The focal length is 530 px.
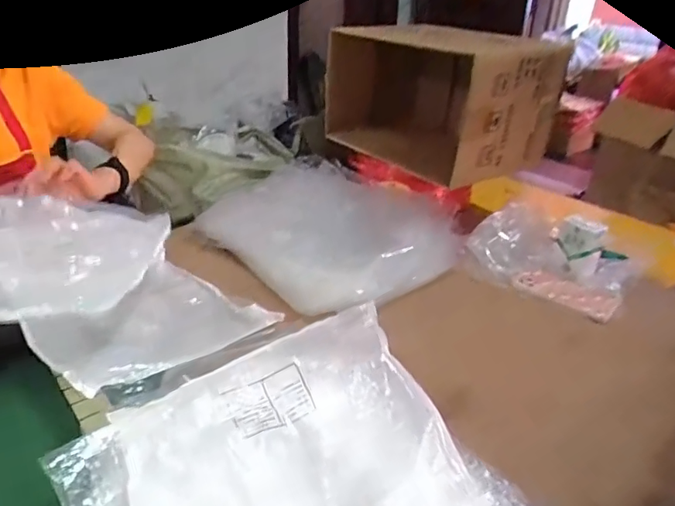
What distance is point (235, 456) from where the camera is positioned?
48.2 cm

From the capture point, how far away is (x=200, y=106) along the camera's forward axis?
7.726 feet

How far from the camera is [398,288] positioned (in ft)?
2.769

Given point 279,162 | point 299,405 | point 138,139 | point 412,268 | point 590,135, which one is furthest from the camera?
point 590,135

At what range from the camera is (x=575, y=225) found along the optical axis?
85.0 centimetres

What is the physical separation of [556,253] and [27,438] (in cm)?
80.8

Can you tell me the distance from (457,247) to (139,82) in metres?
1.804

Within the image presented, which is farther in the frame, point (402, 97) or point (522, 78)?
point (402, 97)

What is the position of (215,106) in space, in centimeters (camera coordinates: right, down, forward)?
(-54.8, -65.9, 238.0)

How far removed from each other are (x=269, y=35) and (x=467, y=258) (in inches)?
69.44

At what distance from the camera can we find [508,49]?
81.9 cm

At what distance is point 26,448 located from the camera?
58.0 centimetres

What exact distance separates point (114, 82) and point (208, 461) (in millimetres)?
2110

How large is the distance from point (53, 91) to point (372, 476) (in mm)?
851

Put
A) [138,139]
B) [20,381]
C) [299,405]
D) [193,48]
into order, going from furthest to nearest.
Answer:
[193,48] → [138,139] → [20,381] → [299,405]

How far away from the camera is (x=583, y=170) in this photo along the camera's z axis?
260.7 centimetres

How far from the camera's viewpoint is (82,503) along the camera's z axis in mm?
473

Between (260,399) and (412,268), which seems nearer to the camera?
(260,399)

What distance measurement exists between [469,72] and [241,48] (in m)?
1.703

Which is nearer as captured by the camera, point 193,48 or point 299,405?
point 299,405

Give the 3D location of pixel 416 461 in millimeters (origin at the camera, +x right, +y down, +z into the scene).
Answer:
(68, 180, 457)

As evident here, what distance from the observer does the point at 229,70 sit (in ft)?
7.634

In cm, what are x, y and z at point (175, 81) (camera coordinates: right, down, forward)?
(-69.4, -73.4, 226.8)
